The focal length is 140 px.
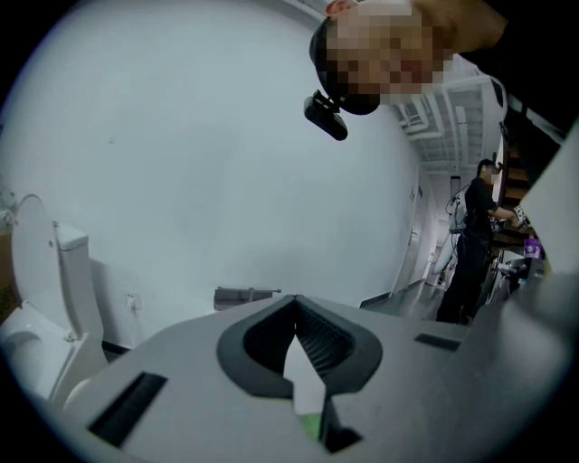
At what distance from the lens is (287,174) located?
1.943 feet

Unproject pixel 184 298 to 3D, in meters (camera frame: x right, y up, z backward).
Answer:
(-0.454, -0.292, -0.454)

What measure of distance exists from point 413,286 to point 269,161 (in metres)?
3.859

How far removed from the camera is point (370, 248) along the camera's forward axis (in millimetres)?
1042

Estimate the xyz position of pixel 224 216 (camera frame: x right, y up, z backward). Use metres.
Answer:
(-0.257, 0.053, -0.495)

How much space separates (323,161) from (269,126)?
330 millimetres

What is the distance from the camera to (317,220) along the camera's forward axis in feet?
2.351

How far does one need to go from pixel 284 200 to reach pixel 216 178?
0.297 m

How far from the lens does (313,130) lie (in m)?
0.623

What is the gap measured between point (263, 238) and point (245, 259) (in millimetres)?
122

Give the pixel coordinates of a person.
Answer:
(474, 234)

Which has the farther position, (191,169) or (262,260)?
(262,260)

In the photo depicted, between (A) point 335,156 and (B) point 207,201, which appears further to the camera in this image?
(A) point 335,156

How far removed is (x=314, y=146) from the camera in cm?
64.0

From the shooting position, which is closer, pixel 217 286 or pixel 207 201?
pixel 207 201

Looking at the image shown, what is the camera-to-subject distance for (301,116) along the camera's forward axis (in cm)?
57.7

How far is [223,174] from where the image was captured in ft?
1.528

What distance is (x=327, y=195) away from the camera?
0.724m
